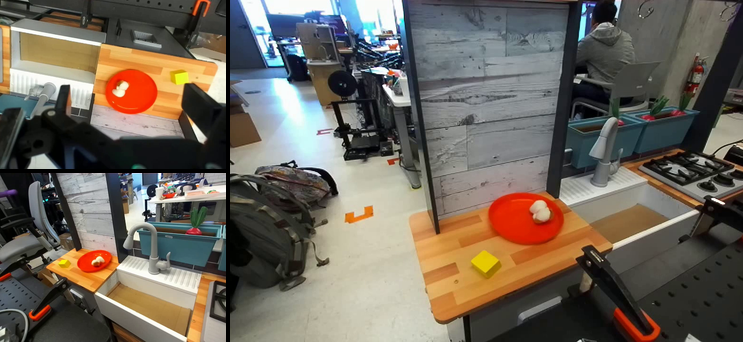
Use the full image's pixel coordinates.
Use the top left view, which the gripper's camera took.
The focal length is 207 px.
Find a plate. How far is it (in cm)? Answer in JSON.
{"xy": [143, 94], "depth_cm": 76.5}
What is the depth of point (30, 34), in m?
0.802
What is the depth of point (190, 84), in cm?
15.2
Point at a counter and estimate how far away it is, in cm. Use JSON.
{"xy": [163, 64], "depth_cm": 71.5}
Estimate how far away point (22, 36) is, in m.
0.812
